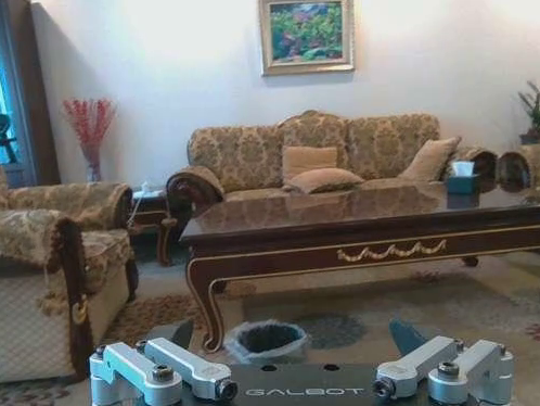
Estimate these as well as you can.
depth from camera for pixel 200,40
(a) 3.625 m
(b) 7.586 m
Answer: a
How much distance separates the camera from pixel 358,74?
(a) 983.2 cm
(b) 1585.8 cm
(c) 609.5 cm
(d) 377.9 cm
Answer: d
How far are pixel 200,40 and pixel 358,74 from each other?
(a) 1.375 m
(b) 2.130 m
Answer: a
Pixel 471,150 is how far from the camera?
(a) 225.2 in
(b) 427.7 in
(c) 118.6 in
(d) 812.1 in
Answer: c
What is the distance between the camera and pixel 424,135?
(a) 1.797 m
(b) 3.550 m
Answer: b
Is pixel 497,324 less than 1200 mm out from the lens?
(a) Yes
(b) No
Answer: b
